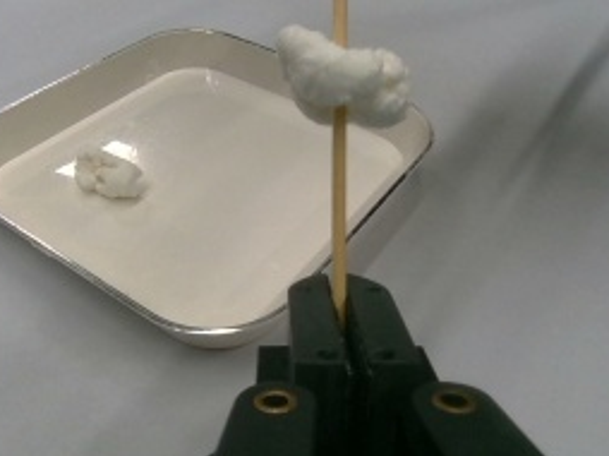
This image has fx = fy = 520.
Operator: How far into the scene is the tray, counting from the camera? Round it.
Robot: From the viewpoint of this photo, the tray is 19 cm away.
Operator: how big is the white fluffy marshmallow near (109, 176) lengthwise
Round it.
Robot: Based on the photo, the length of the white fluffy marshmallow near (109, 176) is estimated at 3 cm.
Operator: check: width of the white fluffy marshmallow near (109, 176) < 3 cm? Write 1 for yes and 0 for no.
Robot: 1
